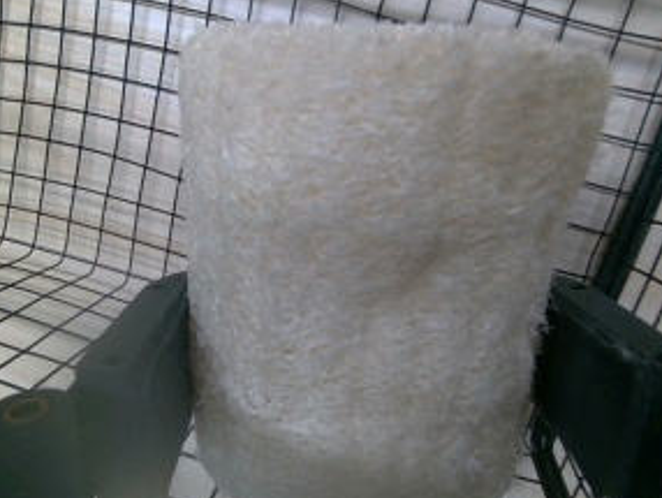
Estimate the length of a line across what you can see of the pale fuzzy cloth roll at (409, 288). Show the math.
Real span ≈ 5.1 cm
Edge pixels: (190, 288), (545, 288)
Apparent span = 545 - 190 = 355 px
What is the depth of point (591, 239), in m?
0.145
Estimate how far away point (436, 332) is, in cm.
6.7
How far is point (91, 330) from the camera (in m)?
0.192
